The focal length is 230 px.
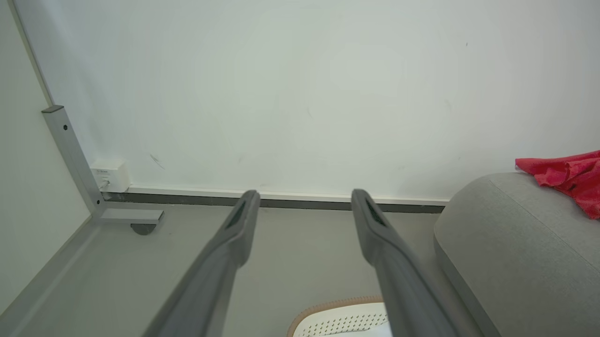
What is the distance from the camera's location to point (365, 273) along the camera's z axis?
0.666 meters

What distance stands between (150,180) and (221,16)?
56.2 centimetres

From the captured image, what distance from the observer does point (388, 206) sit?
897 mm

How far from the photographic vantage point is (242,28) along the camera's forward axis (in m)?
0.551

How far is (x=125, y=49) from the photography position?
55.5cm

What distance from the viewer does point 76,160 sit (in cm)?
54.5

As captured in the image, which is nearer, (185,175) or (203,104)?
(203,104)

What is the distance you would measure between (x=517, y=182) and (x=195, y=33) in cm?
85.4

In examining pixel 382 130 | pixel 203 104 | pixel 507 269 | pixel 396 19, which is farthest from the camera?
pixel 382 130

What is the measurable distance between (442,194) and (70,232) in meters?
1.199

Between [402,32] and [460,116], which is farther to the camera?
[460,116]

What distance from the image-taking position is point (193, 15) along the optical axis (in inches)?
20.81

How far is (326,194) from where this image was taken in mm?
852

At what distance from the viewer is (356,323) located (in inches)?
18.55

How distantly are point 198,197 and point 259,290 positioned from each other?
406 mm

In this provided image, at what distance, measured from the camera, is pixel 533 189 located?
19.11 inches

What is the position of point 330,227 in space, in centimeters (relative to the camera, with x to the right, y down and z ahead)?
(10.7, 17.5, 80.9)

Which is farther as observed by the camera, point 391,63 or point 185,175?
point 185,175

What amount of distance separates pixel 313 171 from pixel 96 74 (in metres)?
0.675

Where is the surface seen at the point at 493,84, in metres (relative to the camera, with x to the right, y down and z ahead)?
(0.581, -0.284, 0.662)

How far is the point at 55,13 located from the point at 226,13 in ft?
1.350

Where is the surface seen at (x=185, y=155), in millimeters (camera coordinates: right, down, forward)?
(-368, -74, 727)

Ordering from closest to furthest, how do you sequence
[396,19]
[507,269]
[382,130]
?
1. [507,269]
2. [396,19]
3. [382,130]
